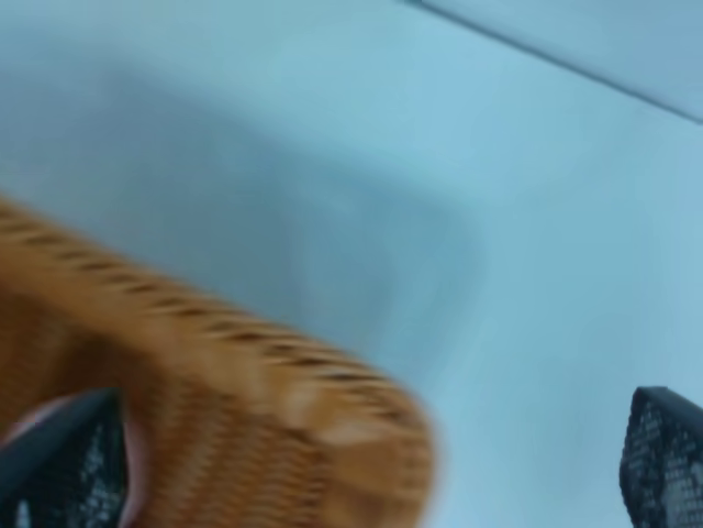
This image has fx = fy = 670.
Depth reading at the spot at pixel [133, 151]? 36.0 centimeters.
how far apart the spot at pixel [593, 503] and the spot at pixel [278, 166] 23.8 centimeters.
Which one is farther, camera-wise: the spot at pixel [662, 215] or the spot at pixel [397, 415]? The spot at pixel [662, 215].
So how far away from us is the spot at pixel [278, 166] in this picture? 36.1 centimeters.
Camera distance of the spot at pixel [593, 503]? 34.3 centimeters.
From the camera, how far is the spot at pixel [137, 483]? 33.8 centimeters.
